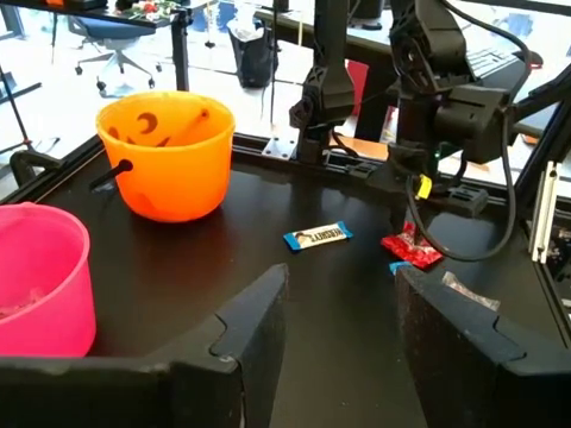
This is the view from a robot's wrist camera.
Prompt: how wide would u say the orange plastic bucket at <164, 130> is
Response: 145mm

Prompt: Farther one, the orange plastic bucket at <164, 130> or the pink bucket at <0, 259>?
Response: the orange plastic bucket

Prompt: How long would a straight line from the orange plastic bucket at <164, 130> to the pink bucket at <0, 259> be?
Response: 287mm

